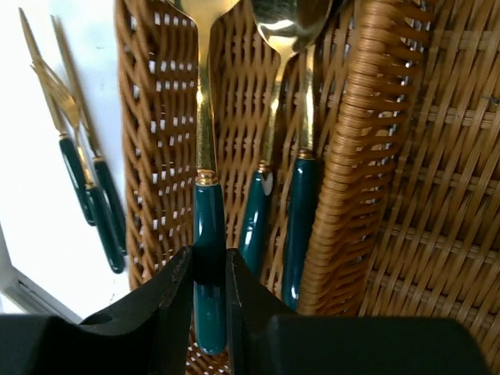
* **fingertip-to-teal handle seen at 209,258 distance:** 1.2cm
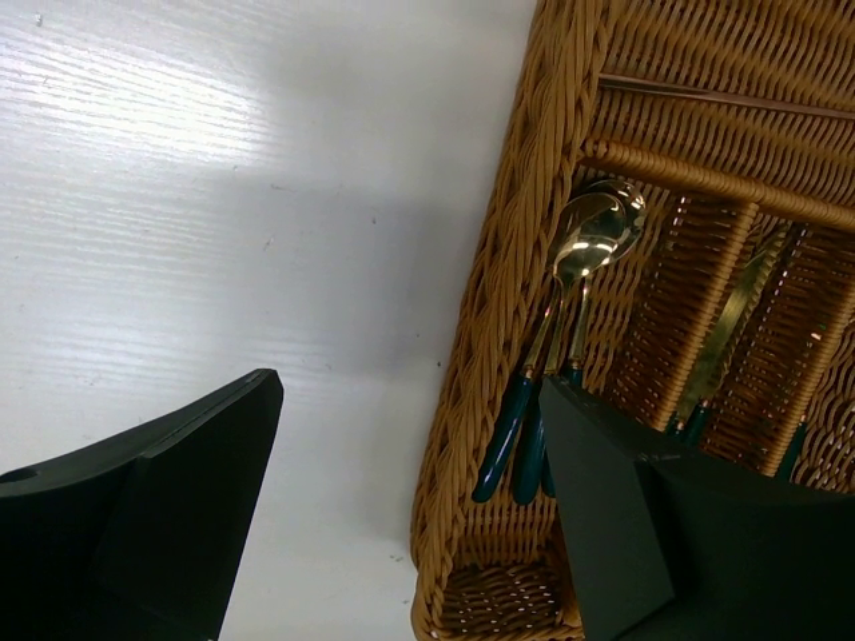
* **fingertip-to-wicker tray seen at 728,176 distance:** 17.0cm
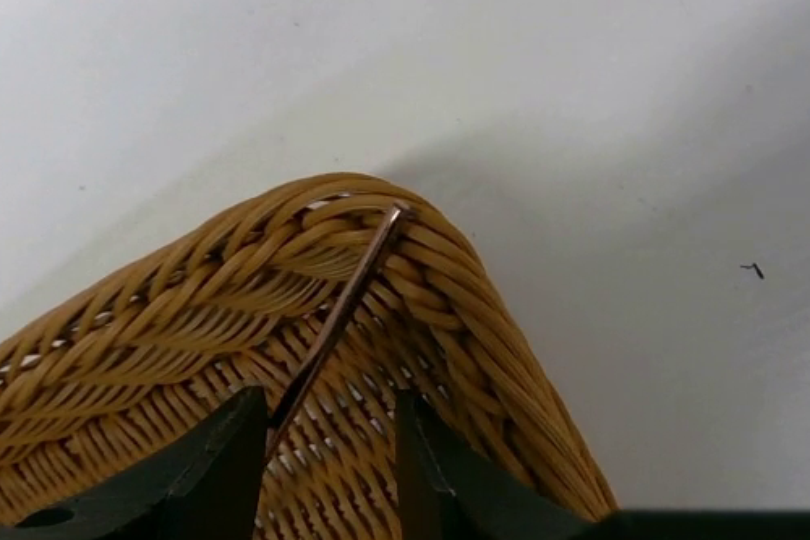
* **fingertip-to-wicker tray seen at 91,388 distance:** 8.8cm
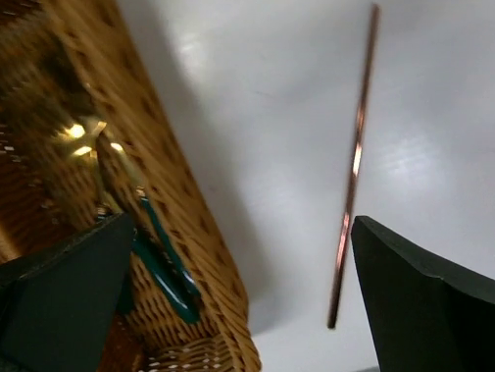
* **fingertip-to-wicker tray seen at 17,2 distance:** 16.0cm
